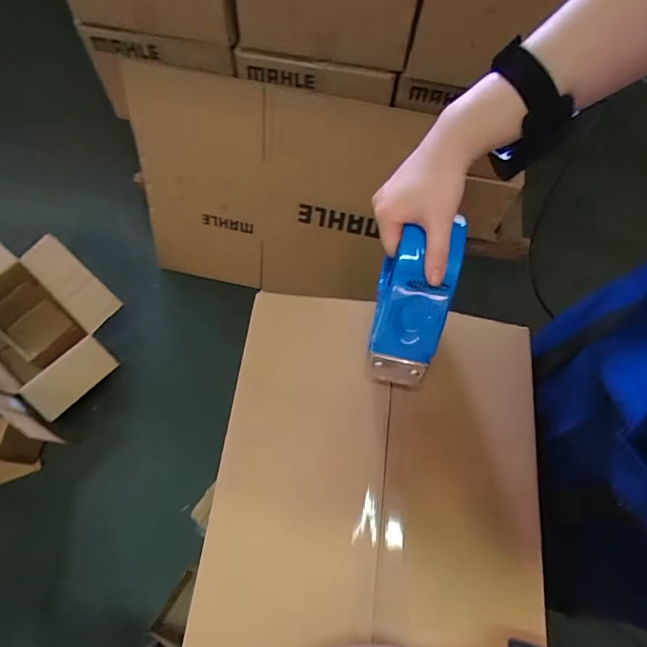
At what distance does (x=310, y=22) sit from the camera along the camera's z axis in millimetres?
817

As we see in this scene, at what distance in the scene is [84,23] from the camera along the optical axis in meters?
0.853

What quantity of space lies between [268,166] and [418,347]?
0.708 metres

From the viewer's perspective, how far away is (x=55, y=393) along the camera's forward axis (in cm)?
100.3

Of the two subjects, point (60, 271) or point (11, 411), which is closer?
point (11, 411)

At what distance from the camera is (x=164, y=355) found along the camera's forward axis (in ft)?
3.646

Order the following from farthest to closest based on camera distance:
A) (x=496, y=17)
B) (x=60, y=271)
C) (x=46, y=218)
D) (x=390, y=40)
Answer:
1. (x=46, y=218)
2. (x=60, y=271)
3. (x=390, y=40)
4. (x=496, y=17)

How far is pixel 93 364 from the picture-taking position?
40.83 inches

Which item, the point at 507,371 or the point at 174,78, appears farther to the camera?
the point at 174,78

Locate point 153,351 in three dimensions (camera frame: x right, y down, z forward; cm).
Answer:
(-42.5, 7.2, 110.4)

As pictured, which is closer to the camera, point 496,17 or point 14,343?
point 496,17

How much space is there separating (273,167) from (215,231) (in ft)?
0.813

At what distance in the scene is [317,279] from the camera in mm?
1208

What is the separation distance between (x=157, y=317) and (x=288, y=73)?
0.637 meters

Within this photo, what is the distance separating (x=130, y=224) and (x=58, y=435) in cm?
65.8

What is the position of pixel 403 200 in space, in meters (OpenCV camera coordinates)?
(0.066, -0.100, 0.375)

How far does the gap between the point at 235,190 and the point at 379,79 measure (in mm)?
384

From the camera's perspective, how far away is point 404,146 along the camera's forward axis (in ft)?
3.155

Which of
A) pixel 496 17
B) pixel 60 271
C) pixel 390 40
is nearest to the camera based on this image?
pixel 496 17

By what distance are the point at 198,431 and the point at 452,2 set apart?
3.315ft

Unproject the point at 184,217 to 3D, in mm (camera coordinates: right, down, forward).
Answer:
(-343, -257, 1116)

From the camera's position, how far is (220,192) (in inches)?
41.75

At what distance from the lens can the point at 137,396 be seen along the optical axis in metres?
1.076
